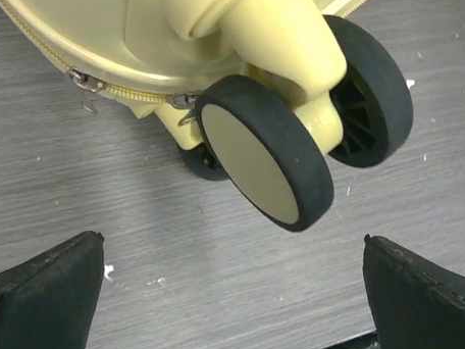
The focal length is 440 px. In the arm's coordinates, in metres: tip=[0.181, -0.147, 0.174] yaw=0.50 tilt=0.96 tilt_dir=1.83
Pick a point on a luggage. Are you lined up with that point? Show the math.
Luggage: at (184, 30)
Going straight down, the gripper lands at: (160, 230)
Error right in the image ≈ -0.023 m (as if seen from straight overhead; perspective puts the point's pixel right of the landing spot)
Error up in the image ≈ 0.059 m
Image right, in the arm's axes = (cos(yaw), sin(yaw)) = (cos(0.50), sin(0.50)) = (0.878, 0.479)
Image up, in the arm's axes = (-sin(yaw), cos(yaw)) = (-0.479, 0.878)
Move = error right × image right + error up × image up = -0.023 × (0.878, 0.479) + 0.059 × (-0.479, 0.878) = (-0.048, 0.041) m
Goal = tip + move = (0.181, -0.147) + (-0.048, 0.041) = (0.133, -0.106) m
Length of the move = √((-0.048)² + 0.041²) = 0.063 m
Lined up (within 0.02 m)? 0.063 ≥ 0.02, so no
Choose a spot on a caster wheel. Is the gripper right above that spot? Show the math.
Caster wheel: at (259, 140)
Going straight down, the gripper lands at: (160, 230)
Error right in the image ≈ -0.002 m
Error up in the image ≈ 0.031 m
Image right, in the arm's axes = (cos(yaw), sin(yaw)) = (cos(0.50), sin(0.50)) = (0.878, 0.479)
Image up, in the arm's axes = (-sin(yaw), cos(yaw)) = (-0.479, 0.878)
Move = error right × image right + error up × image up = -0.002 × (0.878, 0.479) + 0.031 × (-0.479, 0.878) = (-0.017, 0.026) m
Goal = tip + move = (0.181, -0.147) + (-0.017, 0.026) = (0.164, -0.121) m
Length of the move = √((-0.017)² + 0.026²) = 0.031 m
Lined up (within 0.02 m)? 0.031 ≥ 0.02, so no
